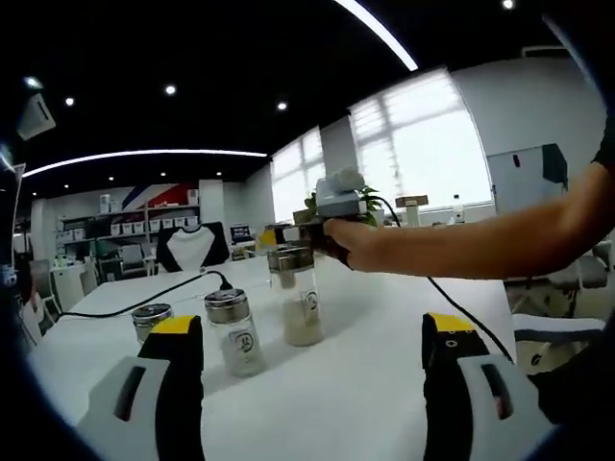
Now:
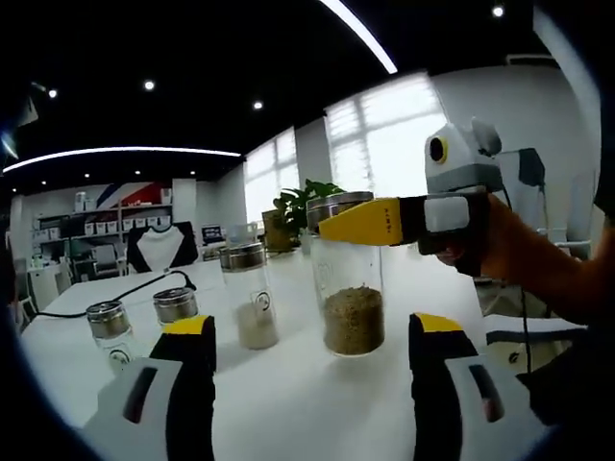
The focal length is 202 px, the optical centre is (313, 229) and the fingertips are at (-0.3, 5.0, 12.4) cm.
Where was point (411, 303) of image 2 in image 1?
[444, 304]
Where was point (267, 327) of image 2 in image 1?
[315, 325]
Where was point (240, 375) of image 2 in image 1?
[284, 371]
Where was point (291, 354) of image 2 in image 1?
[335, 351]
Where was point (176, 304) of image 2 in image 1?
[228, 307]
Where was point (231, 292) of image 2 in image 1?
[278, 292]
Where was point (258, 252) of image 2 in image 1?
[308, 254]
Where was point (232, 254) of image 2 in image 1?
[280, 256]
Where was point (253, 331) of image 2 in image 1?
[300, 329]
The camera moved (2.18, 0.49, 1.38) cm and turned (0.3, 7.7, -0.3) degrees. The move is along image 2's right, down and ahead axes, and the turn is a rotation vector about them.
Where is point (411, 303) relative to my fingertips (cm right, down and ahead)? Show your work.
Same point in image 1: (444, 304)
Lens distortion: too large to triangulate
Depth by eye ≈ 26.8 cm
Right of the camera ≈ 15.0 cm
Down from the camera ≈ 11.5 cm
Offset = (right, down, depth) - fingertips = (15.0, 11.5, 26.8) - (-0.3, 5.0, 12.4) = (15.3, 6.5, 14.4) cm
Between the fingers? no
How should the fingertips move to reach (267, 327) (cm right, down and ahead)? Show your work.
Same point in image 1: (315, 325)
Lens distortion: too large to triangulate
Depth by eye ≈ 20.7 cm
Right of the camera ≈ -5.3 cm
Down from the camera ≈ 11.3 cm
Offset = (right, down, depth) - fingertips = (-5.3, 11.3, 20.7) - (-0.3, 5.0, 12.4) = (-5.0, 6.3, 8.3) cm
Between the fingers? no
